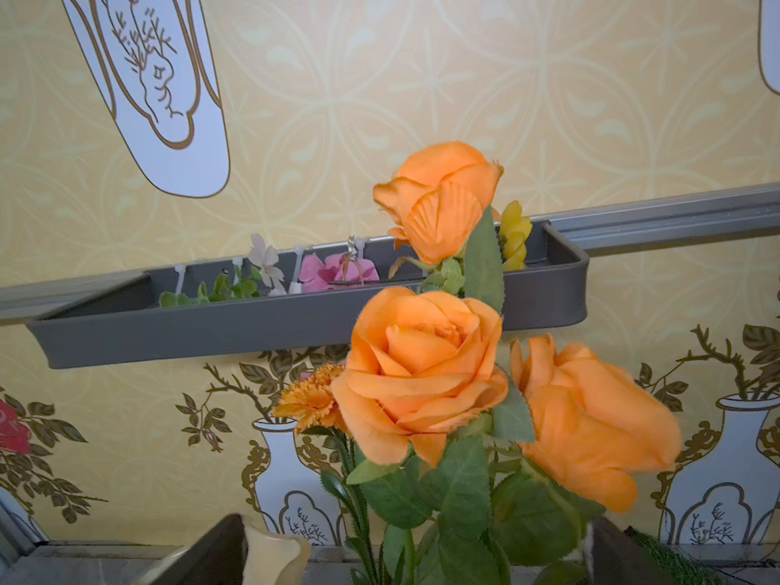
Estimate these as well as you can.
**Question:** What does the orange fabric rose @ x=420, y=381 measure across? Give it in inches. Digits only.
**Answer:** 2.5

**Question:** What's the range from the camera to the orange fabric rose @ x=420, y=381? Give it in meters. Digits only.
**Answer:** 0.130

